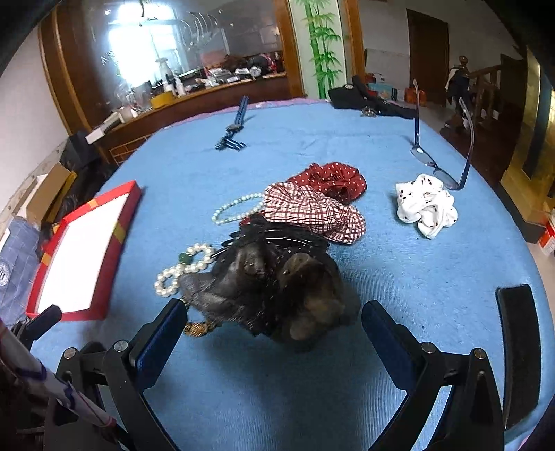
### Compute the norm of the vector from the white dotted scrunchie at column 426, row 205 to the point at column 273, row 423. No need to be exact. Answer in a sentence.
That's roughly 24 cm.

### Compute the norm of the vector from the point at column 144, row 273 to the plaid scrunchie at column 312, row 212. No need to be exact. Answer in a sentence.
That's roughly 21 cm.

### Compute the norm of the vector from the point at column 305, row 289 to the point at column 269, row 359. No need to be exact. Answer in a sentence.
That's roughly 8 cm.

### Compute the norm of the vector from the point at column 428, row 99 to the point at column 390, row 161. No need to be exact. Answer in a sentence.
That's roughly 440 cm.

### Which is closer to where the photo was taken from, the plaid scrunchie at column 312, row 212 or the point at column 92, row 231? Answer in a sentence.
That's the plaid scrunchie at column 312, row 212.

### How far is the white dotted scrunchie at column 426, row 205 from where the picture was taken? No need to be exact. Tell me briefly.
Estimated at 17 cm.

